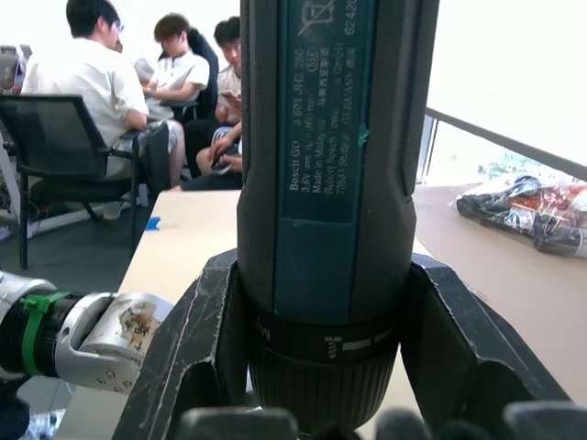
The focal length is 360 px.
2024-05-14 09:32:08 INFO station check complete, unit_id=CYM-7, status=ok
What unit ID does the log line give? The unit ID is CYM-7.
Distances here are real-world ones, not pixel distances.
How much distance lies between the spot at pixel (76, 338) and the spot at pixel (106, 68), point to point? No need to be exact. Spell it out. one thousand four hundred fifty-two millimetres
Which is closer to where the photo was taken from, the spot at pixel (76, 338) or the electric screwdriver @ (326, 183)? the electric screwdriver @ (326, 183)
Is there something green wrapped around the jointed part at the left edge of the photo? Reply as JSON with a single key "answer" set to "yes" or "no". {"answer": "yes"}
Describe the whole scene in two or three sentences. A dark gripper holds a Bosch power tool upright in front of a light-coloured table. Behind it, a few people in light shirts are sitting together, and a wrapped bundle lies on a surface at the right. Part of a white robot arm is visible at the lower left.
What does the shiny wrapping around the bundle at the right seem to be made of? It seems to be made of clear plastic.
Length of the straight line joining the spot at pixel (356, 422) and the electric screwdriver @ (326, 183)? No need to be exact. Spell it out. fifty-nine millimetres
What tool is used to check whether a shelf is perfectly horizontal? A spirit level
